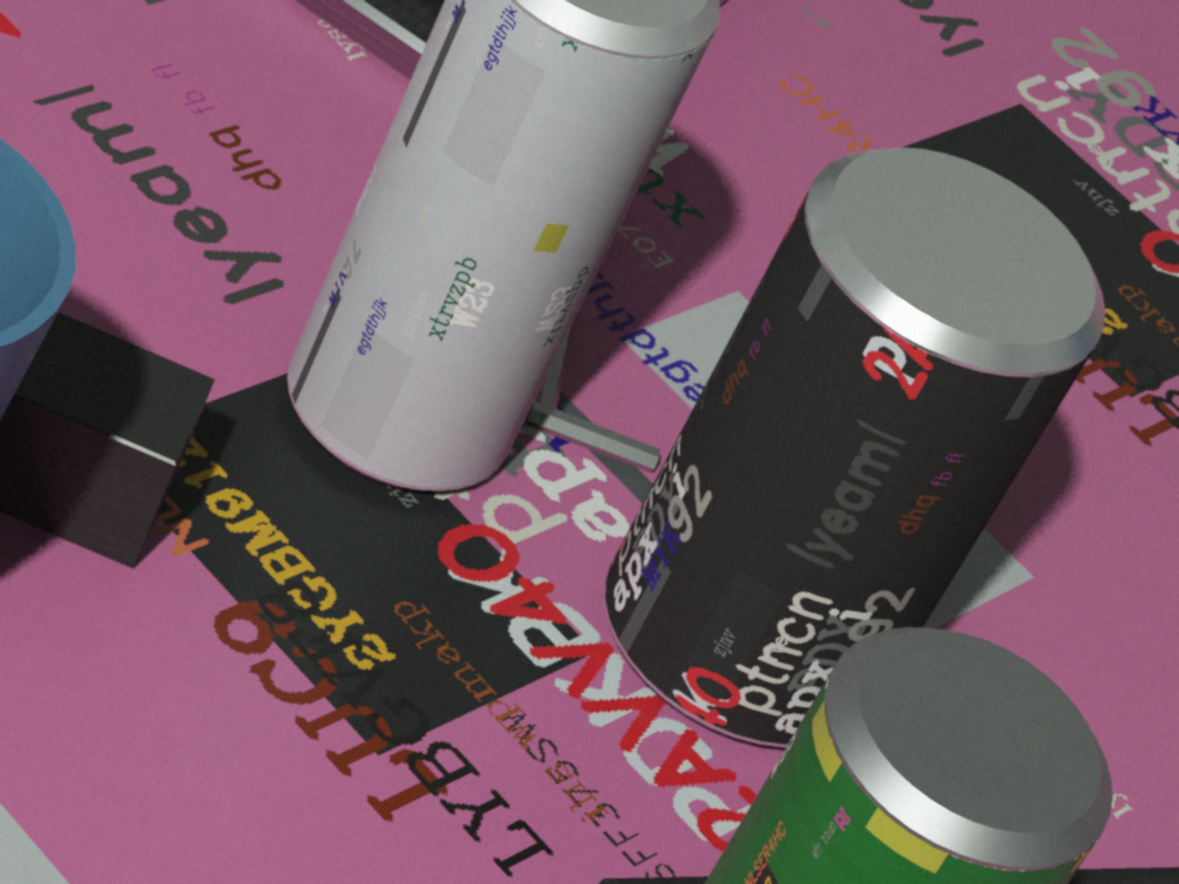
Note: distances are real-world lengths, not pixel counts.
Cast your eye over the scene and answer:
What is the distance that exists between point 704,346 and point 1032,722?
0.281 m

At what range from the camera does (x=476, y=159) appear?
768 millimetres

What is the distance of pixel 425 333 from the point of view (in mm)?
796

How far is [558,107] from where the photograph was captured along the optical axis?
75.5 centimetres

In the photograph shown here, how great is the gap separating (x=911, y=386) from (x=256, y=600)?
0.148 meters

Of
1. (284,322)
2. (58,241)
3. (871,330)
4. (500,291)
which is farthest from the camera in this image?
(284,322)

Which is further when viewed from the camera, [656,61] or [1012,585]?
[1012,585]

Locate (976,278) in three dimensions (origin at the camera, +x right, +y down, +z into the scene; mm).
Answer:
(77, -33, 749)

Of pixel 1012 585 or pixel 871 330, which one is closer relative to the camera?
pixel 871 330

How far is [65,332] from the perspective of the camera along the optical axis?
77.7cm

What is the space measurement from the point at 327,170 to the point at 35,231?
0.711 ft

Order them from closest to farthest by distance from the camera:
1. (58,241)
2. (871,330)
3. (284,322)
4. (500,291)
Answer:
(58,241) < (871,330) < (500,291) < (284,322)

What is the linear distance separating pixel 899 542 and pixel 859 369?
44 millimetres

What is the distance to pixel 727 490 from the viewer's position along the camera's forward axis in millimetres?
775

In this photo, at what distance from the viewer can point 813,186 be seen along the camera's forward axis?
758mm

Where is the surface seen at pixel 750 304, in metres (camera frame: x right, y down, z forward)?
(0.033, -0.028, 0.775)

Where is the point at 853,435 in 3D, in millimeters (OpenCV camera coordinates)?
(53, -1, 750)

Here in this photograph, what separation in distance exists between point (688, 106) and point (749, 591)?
0.752 ft

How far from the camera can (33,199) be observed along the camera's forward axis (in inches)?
27.18

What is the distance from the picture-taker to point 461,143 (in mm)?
768

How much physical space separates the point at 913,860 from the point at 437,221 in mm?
216

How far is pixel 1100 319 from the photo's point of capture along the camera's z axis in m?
0.760

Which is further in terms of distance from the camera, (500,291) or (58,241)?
(500,291)
